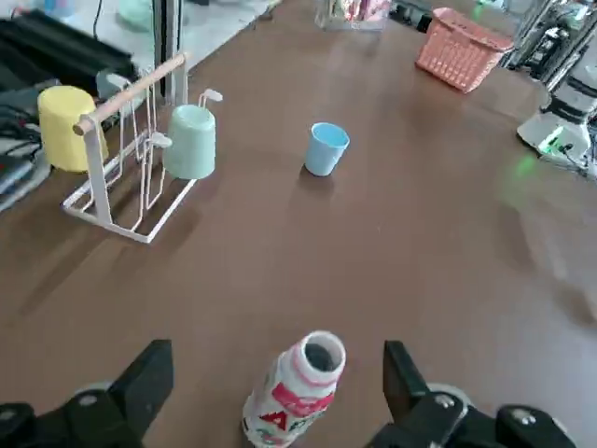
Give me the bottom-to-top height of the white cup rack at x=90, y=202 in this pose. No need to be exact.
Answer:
About 0.18 m.
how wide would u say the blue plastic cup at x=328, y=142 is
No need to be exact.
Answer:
About 0.06 m.
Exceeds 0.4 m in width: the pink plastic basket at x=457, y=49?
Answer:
No.
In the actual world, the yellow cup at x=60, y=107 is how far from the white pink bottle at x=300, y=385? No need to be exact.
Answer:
About 0.41 m.
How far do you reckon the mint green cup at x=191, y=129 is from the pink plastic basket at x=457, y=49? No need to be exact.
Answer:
About 1.13 m.
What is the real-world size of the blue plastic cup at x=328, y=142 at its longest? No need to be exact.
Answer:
About 0.11 m.
